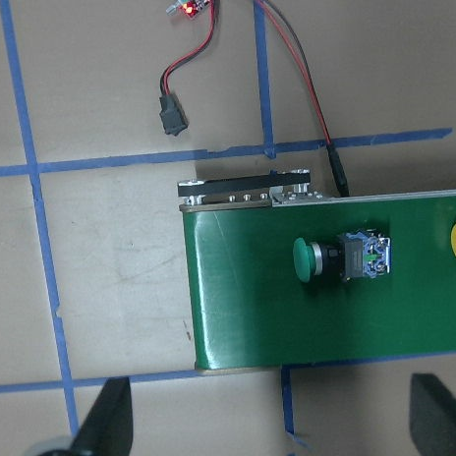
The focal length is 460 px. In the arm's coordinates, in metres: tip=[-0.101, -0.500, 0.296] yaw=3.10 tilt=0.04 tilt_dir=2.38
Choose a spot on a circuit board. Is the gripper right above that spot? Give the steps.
Circuit board: at (199, 1)
Where the gripper would land: (239, 248)
Offset right in the image: about -0.030 m
Offset up in the image: about 0.226 m
Image right, in the arm's axes = (cos(yaw), sin(yaw)) = (cos(3.10), sin(3.10)) = (-0.999, 0.042)
Image up, in the arm's axes = (-sin(yaw), cos(yaw)) = (-0.042, -0.999)
Move = offset right * image right + offset up * image up = -0.030 * (-0.999, 0.042) + 0.226 * (-0.042, -0.999) = (0.020, -0.227) m
New position = tip + move = (-0.101, -0.500) + (0.020, -0.227) = (-0.081, -0.727) m
Distance to move = sqrt(0.020^2 + (-0.227)^2) = 0.228 m
Lined up (within 0.02 m)? 0.228 >= 0.02, so no
